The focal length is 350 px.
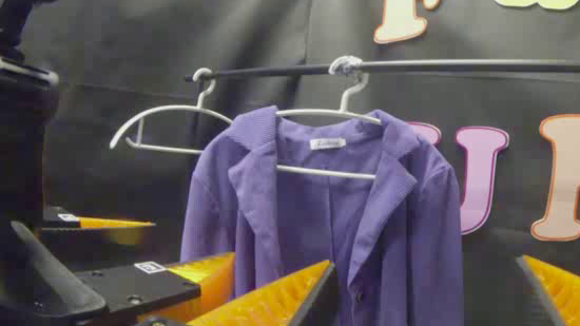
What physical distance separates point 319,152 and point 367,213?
12.6 centimetres

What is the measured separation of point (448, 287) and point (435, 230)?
12.2cm

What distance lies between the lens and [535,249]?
0.563 metres

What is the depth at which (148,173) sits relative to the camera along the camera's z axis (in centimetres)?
88.9

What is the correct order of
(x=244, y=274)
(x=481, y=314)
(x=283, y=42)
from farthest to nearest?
(x=283, y=42)
(x=481, y=314)
(x=244, y=274)

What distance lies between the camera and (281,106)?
983mm

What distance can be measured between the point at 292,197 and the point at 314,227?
0.059 meters

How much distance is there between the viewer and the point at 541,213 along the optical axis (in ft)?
1.819

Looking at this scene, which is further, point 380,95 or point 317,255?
point 380,95

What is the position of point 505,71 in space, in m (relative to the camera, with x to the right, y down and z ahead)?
(0.262, -0.130, 0.341)

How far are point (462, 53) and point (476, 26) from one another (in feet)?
0.293

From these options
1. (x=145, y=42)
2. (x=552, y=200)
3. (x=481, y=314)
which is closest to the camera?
(x=552, y=200)

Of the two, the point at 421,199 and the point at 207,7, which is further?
the point at 207,7

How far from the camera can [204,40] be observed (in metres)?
0.855

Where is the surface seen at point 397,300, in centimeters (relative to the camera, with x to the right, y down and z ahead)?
(15.1, 25.5, 48.8)

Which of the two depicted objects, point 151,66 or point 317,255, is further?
point 151,66

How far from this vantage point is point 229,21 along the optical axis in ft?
2.930

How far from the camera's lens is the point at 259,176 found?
1.425 feet

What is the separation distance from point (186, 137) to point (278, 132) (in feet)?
1.472

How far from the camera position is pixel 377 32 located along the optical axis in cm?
88.9

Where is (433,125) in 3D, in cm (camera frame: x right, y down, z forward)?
(34.3, -10.2, 74.8)

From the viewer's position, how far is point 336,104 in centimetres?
93.6

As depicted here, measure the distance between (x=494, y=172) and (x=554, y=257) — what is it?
26.5 cm
